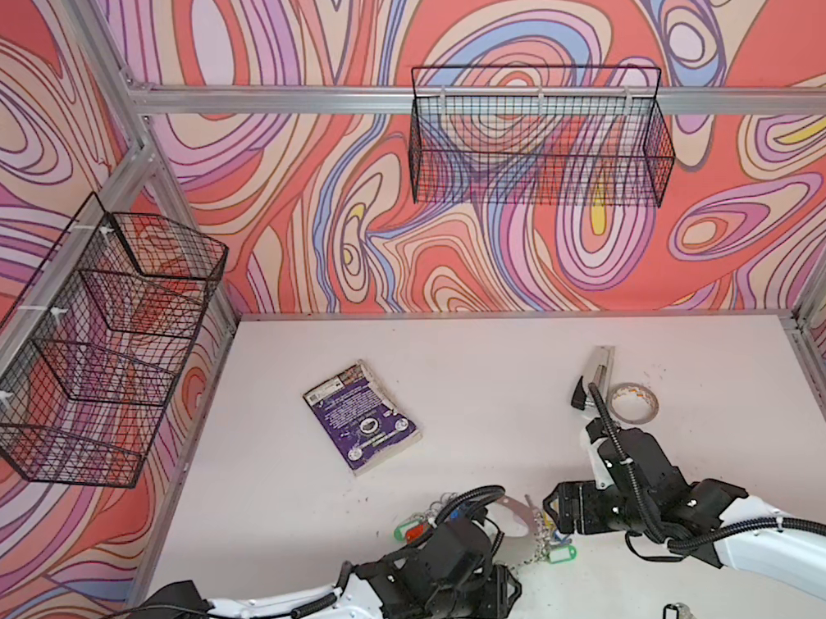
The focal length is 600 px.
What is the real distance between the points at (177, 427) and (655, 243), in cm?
94.9
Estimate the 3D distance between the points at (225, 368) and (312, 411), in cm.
23.3
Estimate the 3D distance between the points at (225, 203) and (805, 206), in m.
1.049
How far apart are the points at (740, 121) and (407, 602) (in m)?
0.894
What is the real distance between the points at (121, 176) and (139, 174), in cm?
2.3
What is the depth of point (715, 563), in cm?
61.2
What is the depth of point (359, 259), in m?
1.178
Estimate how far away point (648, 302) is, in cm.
128.0
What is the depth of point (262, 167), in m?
1.023
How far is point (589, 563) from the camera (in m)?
0.897
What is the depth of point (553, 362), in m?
1.159
